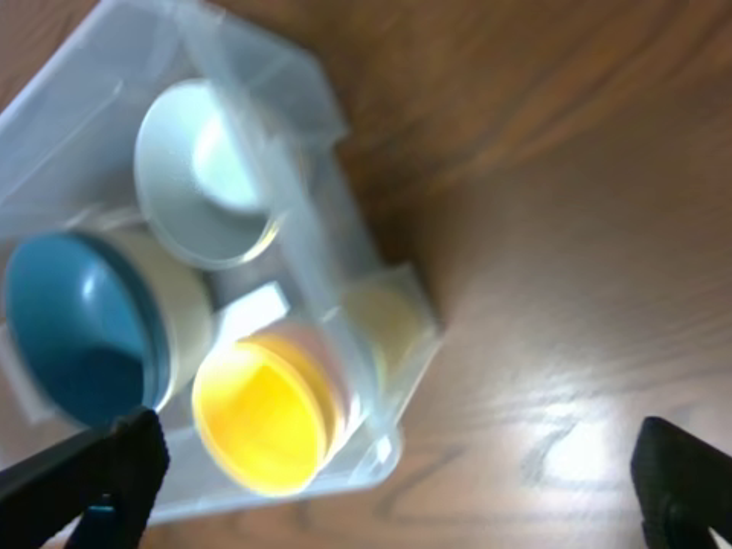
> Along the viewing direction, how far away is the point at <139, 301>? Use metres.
The estimated depth of the point at <139, 301> from the camera is 0.361 m.
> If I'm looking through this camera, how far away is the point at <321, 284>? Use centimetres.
The distance between the lens and the point at <321, 284> is 23.0 cm.
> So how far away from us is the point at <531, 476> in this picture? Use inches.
The point at <531, 476> appears at a camera distance of 13.9 in.
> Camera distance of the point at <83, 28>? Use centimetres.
The z-distance from the camera to the point at <83, 28> is 25.8 cm.
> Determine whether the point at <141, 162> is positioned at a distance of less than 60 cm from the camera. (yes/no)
yes
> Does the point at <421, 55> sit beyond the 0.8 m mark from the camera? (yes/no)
no
